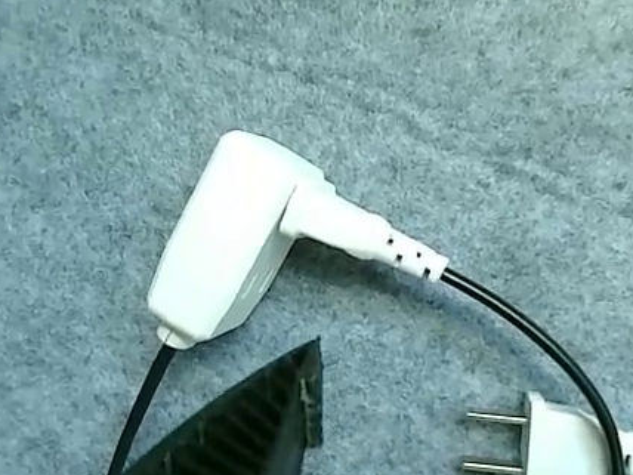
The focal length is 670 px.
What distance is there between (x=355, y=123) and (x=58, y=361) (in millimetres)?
110

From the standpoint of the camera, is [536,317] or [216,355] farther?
[216,355]

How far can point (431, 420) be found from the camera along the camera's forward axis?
0.567 feet

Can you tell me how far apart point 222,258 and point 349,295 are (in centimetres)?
4.0

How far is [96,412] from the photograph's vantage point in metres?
0.196

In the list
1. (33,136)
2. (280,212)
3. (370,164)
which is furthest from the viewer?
(33,136)

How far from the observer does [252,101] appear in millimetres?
182

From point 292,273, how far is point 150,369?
0.045m

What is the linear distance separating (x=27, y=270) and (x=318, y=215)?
0.320 ft

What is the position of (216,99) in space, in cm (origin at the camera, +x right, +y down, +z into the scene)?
(-2.7, -3.7, 18.5)

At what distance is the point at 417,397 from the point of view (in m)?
0.173

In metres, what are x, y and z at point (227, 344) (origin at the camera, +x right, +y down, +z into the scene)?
(-0.025, 0.030, 0.186)

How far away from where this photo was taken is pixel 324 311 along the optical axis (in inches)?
7.05

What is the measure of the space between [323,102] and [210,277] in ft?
0.185

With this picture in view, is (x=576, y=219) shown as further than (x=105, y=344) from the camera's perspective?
No

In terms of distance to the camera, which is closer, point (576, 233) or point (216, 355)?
point (576, 233)

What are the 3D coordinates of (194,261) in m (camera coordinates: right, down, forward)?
(-0.028, 0.006, 0.156)

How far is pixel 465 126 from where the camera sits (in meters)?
0.169

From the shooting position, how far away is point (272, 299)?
182 mm

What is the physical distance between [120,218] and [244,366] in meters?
0.054

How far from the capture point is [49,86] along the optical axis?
196 millimetres

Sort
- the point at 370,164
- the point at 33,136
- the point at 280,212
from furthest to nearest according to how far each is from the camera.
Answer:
the point at 33,136
the point at 370,164
the point at 280,212

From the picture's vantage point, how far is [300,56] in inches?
7.04
